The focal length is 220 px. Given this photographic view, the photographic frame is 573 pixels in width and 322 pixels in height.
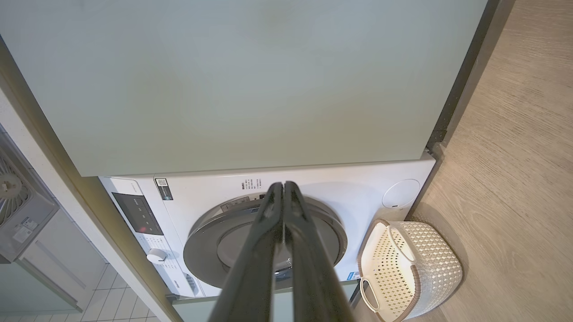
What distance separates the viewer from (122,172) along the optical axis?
0.431 meters

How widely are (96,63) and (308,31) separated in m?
0.327

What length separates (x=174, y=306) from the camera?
785 millimetres

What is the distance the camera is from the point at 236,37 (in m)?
0.329

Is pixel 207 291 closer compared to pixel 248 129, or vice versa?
pixel 248 129

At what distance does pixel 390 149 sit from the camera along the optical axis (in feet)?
1.609

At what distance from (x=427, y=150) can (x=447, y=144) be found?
0.181 ft

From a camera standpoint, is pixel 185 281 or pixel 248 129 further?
pixel 185 281

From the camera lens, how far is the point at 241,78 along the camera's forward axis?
363mm

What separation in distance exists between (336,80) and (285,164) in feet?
0.642

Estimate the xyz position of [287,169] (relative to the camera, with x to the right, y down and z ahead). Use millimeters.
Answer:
(6, 21, 483)

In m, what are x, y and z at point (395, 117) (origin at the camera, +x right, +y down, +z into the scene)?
(0.227, -0.087, 0.445)

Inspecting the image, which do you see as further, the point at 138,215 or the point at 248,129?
the point at 138,215

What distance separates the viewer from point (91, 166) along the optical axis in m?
0.415

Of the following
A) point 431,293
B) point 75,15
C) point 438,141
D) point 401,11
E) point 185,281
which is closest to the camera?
point 75,15

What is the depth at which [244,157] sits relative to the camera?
449 millimetres

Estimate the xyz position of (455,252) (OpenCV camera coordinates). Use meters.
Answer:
(0.413, 0.223, 0.511)

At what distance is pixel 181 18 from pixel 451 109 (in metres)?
0.568

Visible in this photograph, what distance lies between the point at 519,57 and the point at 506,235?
33.2cm

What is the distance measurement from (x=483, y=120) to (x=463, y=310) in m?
0.441

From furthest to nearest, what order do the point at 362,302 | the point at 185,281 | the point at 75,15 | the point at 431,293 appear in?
the point at 362,302 → the point at 185,281 → the point at 431,293 → the point at 75,15

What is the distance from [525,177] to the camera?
0.365m

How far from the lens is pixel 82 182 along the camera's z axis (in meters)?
0.452
